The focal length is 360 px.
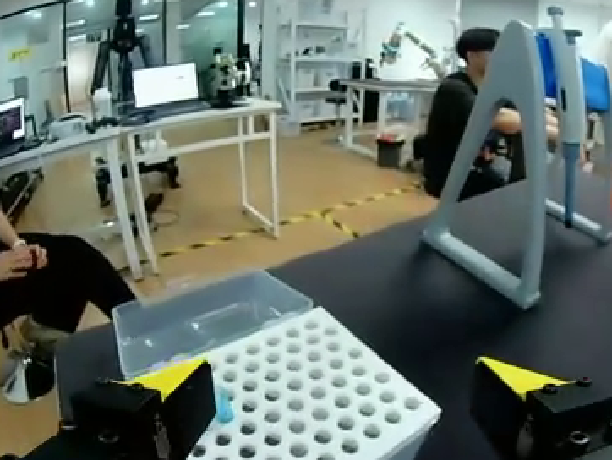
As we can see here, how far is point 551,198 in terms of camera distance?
576 millimetres

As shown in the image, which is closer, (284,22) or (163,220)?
(163,220)

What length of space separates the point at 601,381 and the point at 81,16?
240.78 inches

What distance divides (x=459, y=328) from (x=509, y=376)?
23.4 cm

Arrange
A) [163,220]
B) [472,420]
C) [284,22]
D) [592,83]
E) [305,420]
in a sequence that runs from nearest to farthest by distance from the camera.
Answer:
1. [305,420]
2. [472,420]
3. [592,83]
4. [163,220]
5. [284,22]

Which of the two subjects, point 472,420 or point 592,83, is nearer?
point 472,420

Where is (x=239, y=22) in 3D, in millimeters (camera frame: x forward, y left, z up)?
(5131, 1166, 3385)

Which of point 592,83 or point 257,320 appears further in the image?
point 592,83

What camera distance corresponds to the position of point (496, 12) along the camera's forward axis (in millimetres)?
4621

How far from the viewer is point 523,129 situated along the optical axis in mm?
275

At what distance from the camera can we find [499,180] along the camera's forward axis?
1.447m

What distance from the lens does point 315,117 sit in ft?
15.359

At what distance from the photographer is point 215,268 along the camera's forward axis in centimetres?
178.0

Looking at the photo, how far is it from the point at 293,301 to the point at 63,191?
3.491 m

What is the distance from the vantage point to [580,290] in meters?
0.328

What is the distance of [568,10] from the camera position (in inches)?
138.45

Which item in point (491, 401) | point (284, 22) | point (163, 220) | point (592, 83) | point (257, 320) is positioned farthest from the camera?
point (284, 22)

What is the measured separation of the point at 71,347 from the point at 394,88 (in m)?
3.246

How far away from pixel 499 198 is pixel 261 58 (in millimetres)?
5228

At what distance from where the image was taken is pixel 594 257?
1.271ft

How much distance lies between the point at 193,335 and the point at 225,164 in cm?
322.5

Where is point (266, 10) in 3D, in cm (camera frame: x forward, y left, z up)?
(430.0, 61.5, 302.6)

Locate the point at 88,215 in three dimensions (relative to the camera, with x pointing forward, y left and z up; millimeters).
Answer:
(2382, 1665, 110)
